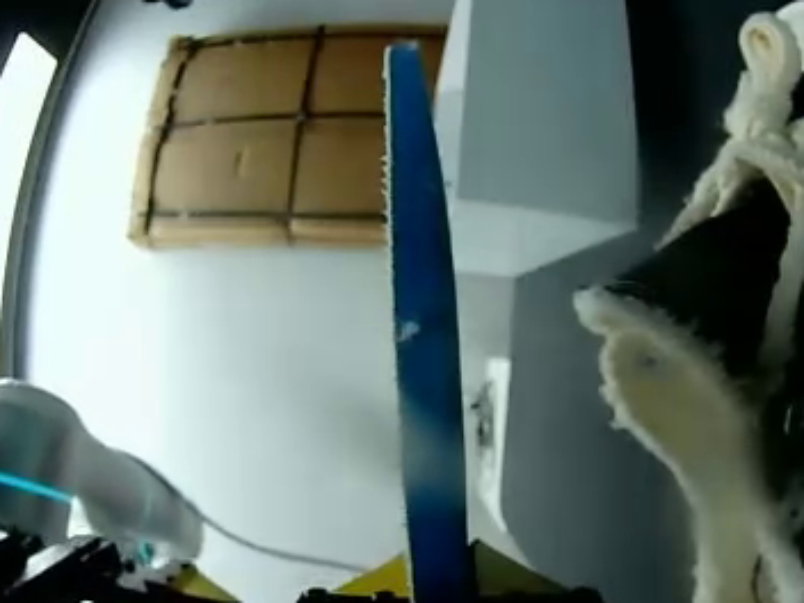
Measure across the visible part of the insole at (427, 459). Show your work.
Actual size ≈ 1.0 cm
Edge pixels: (402, 461), (465, 457)
Size in pixels = sqrt((465 - 402)^2 + (461 - 457)^2) = 63 px
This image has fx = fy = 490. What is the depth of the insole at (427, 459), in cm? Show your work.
Distance = focal length * actual size / size in pixels = 490 * 1.0 / 63 = 7.8 cm
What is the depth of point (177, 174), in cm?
133.0
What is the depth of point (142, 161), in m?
1.30
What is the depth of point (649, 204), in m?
0.32
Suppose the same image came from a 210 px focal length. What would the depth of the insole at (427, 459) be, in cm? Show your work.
Distance = focal length * actual size / size in pixels = 210 * 1.0 / 63 = 3.3 cm
